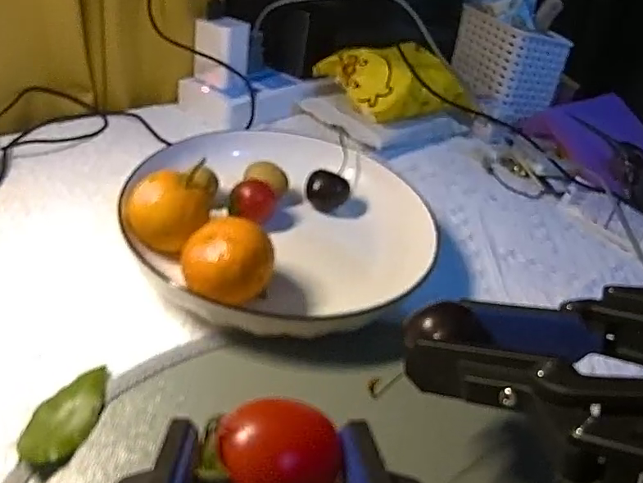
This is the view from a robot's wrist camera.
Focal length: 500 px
<question>Viewed in portrait after a clockwise quarter-turn, does the white basket near <512, 68> lie toward the bottom or top?</question>
<answer>bottom</answer>
<question>If you faced the camera, which of your ears, right or left, would be farther from the white basket near <512, 68>?</question>
<answer>right</answer>
